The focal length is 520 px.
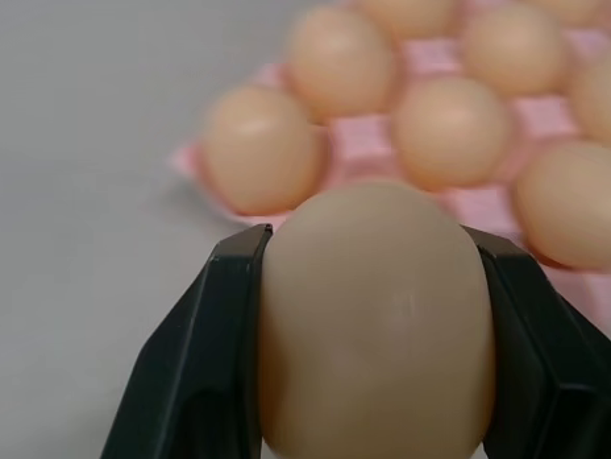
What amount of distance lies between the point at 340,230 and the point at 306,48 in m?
0.112

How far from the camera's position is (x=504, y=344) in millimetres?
71

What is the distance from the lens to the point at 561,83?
0.570ft

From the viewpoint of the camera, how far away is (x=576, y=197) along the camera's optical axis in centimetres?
15.1

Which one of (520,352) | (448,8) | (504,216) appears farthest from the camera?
(448,8)

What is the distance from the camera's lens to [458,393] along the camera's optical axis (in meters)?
0.070

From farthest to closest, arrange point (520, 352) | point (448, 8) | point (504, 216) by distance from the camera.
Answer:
point (448, 8), point (504, 216), point (520, 352)

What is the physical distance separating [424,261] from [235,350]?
0.094 ft

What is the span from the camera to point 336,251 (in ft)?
0.243

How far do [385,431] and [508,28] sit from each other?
0.153 metres

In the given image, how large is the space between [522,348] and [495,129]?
0.344 feet

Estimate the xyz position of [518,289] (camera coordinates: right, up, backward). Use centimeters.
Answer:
(3.0, -0.8, -7.3)

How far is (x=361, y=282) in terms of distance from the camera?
71mm

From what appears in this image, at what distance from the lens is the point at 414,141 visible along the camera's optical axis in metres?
0.158

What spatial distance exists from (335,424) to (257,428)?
0.035 feet

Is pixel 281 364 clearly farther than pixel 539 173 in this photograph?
No

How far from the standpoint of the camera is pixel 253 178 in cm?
14.9

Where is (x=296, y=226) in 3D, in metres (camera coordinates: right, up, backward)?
(-0.001, 0.001, -0.080)

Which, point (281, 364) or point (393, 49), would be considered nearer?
point (281, 364)

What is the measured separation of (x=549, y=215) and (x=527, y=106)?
4.4cm

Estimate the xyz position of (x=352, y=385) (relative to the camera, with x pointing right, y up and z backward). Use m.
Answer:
(0.006, -0.021, -0.069)

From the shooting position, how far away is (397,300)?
0.070 m
